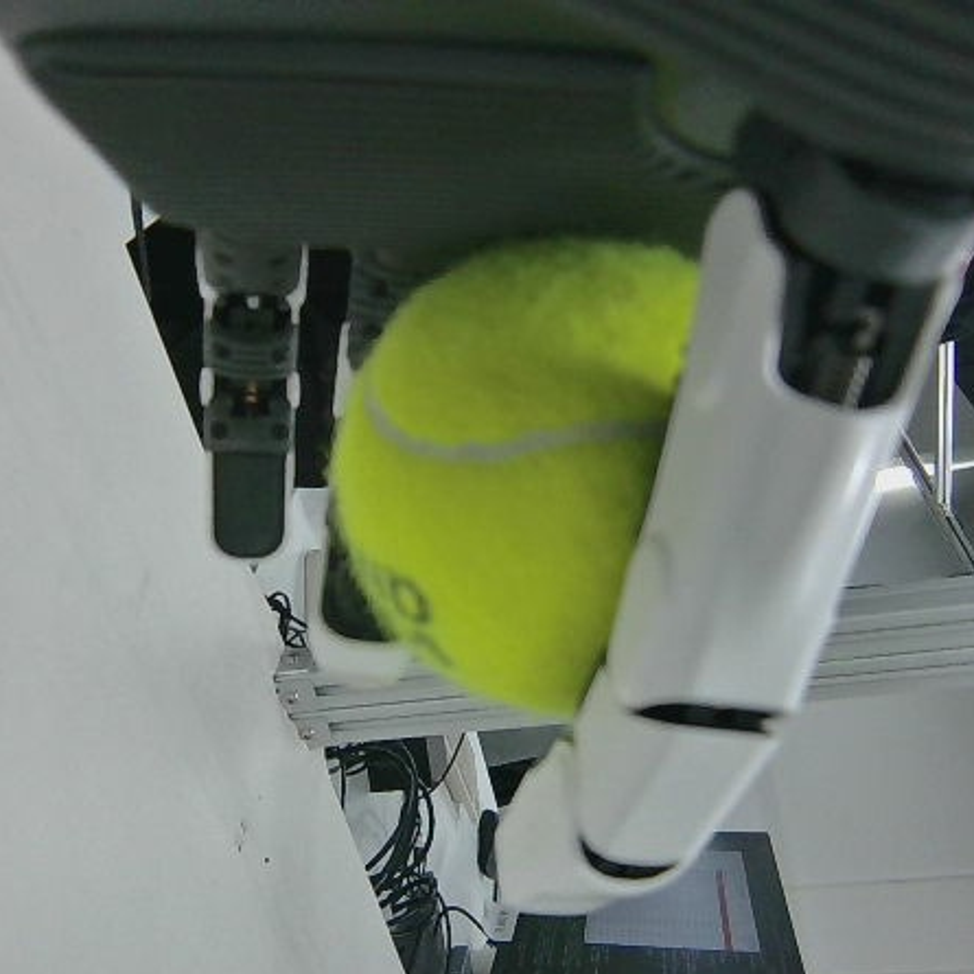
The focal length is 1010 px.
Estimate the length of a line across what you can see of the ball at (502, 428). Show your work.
Physical size ~ 4.9 cm
Endpoints: (435, 666), (556, 241)
Size in the image = sqrt((556 - 435)**2 + (666 - 241)**2) = 442 px
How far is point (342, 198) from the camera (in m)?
0.091
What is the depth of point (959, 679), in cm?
59.5
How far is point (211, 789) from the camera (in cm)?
56.4
